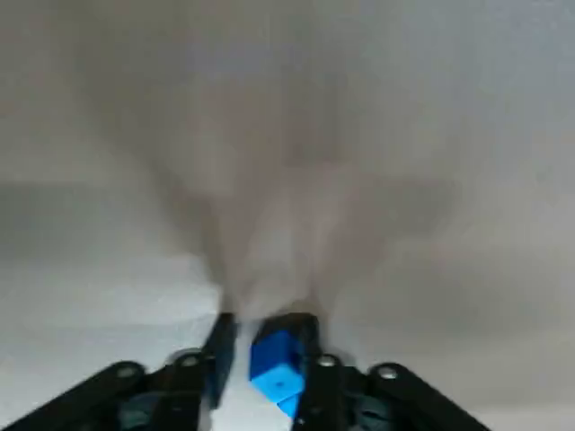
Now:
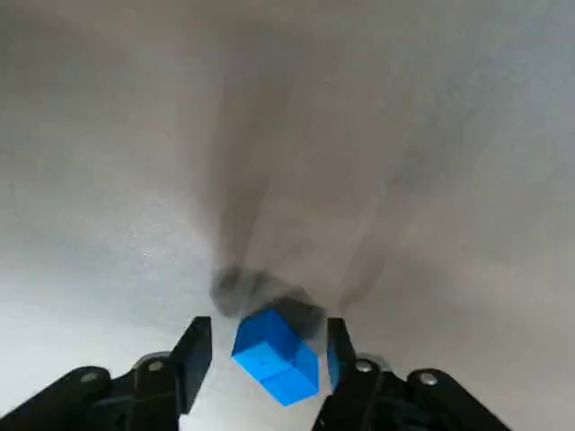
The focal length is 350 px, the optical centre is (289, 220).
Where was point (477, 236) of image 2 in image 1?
[408, 209]
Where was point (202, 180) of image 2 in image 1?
[143, 263]
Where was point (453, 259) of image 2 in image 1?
[398, 238]
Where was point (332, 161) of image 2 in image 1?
[241, 200]
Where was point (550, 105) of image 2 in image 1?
[403, 71]
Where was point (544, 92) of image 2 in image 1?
[391, 63]
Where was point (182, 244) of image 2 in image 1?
[156, 323]
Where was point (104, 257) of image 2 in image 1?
[98, 360]
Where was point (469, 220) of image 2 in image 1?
[392, 198]
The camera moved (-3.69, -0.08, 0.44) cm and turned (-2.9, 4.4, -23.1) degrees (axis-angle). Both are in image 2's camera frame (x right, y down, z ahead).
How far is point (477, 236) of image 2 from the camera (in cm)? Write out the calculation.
Same point in image 1: (408, 209)
Lens distortion: small
Without the rotation = (408, 209) rotated by (2.9, -4.4, 23.1) degrees = (378, 233)
Parallax in x = 378 − 477 = -99 px
Pixels from centre = 378 − 289 = 89 px
Depth = (focal length × move right − pixels from centre × move ahead) ÷ parallax = (350 × (-3.69) − 89 × 0.44) ÷ (-99) = (-1291.5 − 39.16) ÷ (-99) = -1330.66 ÷ (-99) = 13.4 cm
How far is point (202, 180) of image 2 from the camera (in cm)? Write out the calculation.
Same point in image 1: (143, 263)
Lens distortion: small
Without the rotation = (143, 263) rotated by (2.9, -4.4, 23.1) degrees = (109, 179)
Parallax in x = 109 − 202 = -93 px
Pixels from centre = 109 − 289 = -180 px
Depth = (focal length × move right − pixels from centre × move ahead) ÷ parallax = (350 × (-3.69) − (-180) × 0.44) ÷ (-93) = (-1291.5 − (-79.2)) ÷ (-93) = -1212.3 ÷ (-93) = 13.0 cm
